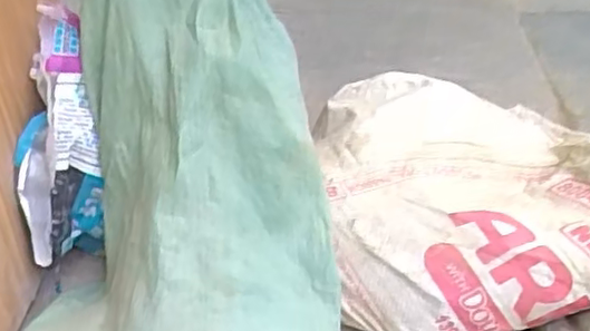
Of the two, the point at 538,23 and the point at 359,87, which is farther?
the point at 538,23

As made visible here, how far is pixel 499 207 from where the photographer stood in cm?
76.3

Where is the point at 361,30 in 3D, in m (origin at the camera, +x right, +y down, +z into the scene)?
(0.116, -0.234, 1.258)

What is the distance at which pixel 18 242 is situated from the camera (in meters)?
0.785

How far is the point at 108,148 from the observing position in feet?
2.461

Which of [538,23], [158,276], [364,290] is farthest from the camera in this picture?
[538,23]

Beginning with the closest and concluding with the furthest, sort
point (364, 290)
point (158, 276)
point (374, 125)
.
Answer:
point (158, 276)
point (364, 290)
point (374, 125)

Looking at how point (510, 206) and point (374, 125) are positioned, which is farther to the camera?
point (374, 125)

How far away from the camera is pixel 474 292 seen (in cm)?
71.4

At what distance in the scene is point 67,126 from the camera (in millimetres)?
752

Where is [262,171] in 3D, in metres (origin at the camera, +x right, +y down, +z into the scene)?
(-0.033, 0.006, 0.732)

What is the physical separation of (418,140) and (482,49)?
0.461 meters

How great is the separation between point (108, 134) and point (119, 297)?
6.68 inches

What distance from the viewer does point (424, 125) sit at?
88.5 centimetres

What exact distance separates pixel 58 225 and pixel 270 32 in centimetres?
31.2

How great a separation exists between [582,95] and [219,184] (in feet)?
2.324

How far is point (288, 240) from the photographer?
74.2cm

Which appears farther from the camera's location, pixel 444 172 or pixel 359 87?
pixel 359 87

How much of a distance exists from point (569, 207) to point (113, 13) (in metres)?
0.521

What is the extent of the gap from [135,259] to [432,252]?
0.978 ft

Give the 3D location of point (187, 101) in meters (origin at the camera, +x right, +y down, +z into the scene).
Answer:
(-0.105, -0.062, 0.705)

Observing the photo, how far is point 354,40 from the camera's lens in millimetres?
1258

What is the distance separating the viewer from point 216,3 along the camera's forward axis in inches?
28.49
